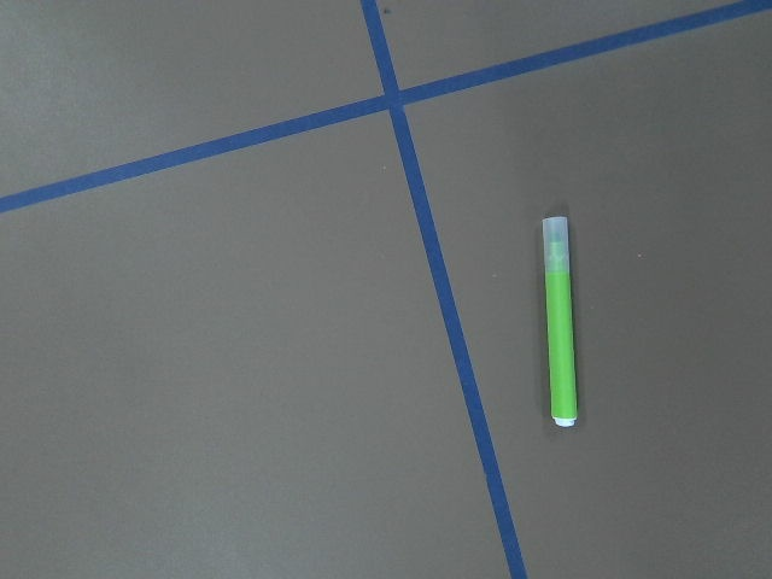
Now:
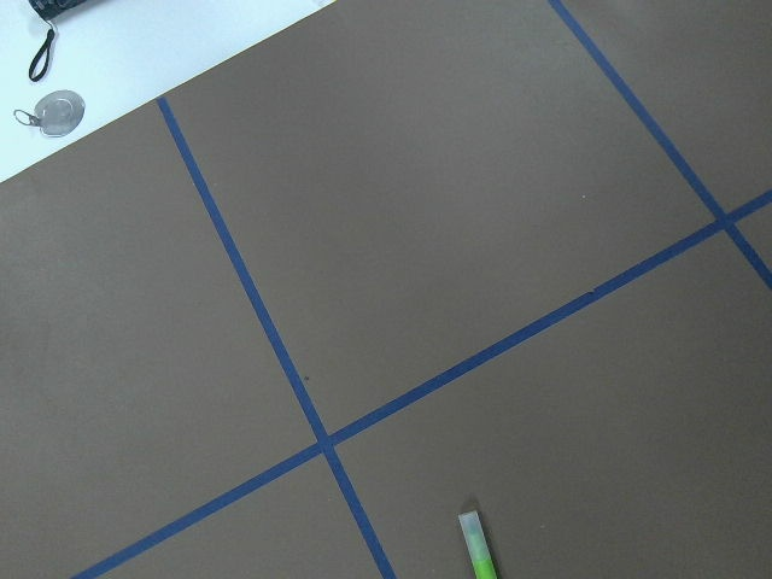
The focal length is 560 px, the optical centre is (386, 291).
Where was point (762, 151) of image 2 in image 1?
out of view
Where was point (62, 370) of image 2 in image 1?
out of view
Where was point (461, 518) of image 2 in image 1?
[545, 221]
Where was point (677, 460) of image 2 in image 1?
out of view
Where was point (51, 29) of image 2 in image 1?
out of view
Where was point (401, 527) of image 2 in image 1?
[466, 218]
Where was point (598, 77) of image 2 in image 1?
out of view
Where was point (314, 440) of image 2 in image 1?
[380, 92]
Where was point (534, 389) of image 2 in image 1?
[675, 92]
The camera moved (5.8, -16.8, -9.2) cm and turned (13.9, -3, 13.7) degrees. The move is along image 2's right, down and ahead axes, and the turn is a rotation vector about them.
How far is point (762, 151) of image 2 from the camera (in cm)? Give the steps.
Match in image 1: out of view, so can't triangulate
Estimated depth ≈ 50.4 cm
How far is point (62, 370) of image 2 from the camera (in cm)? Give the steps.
Match in image 1: out of view, so can't triangulate
Estimated depth ≈ 52.9 cm
